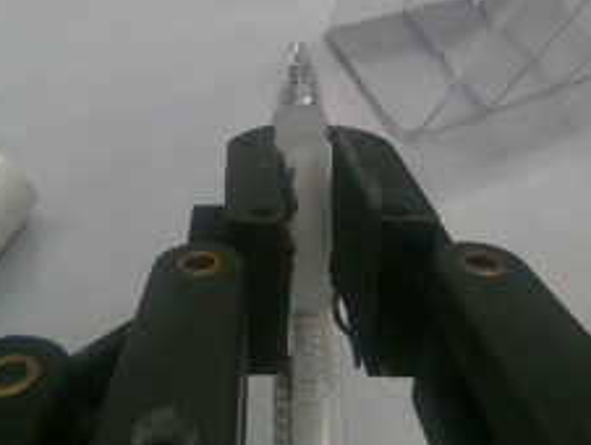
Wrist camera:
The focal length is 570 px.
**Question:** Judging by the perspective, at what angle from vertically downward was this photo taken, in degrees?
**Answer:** 32

